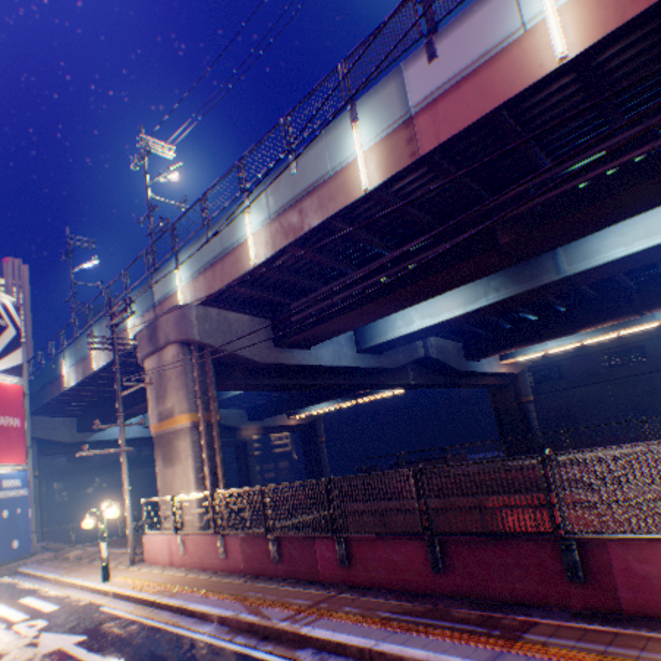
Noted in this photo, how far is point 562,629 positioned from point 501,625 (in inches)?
31.2

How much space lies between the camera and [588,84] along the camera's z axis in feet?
33.0

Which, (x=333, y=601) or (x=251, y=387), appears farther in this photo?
(x=251, y=387)

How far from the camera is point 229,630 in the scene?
8.24 meters

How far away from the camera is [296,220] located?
14760mm

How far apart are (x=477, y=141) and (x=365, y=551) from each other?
991cm

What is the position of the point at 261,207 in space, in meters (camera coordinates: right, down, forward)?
(-2.27, -3.96, 16.04)

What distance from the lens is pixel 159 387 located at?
1894 cm

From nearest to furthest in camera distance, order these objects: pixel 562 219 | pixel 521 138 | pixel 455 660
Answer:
pixel 455 660
pixel 521 138
pixel 562 219

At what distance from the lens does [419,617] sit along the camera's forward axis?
694 cm

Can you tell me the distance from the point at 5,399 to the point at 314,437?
36.9m

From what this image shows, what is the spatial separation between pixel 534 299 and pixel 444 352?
1118 centimetres

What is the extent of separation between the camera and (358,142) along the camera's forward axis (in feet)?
43.0

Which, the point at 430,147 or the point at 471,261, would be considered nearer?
the point at 430,147

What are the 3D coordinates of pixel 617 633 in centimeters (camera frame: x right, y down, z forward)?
(357, 378, 541)

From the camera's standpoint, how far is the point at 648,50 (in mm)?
9925

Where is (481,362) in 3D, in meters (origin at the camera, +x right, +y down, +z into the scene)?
(10.99, 2.49, 33.97)

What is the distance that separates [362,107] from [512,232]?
5278 mm

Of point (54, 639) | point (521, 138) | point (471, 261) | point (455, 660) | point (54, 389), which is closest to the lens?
point (455, 660)

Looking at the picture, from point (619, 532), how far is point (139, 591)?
1142 cm

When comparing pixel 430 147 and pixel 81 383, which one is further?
pixel 81 383

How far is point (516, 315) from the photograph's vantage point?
96.0ft

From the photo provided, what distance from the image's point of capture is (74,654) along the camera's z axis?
27.3 feet
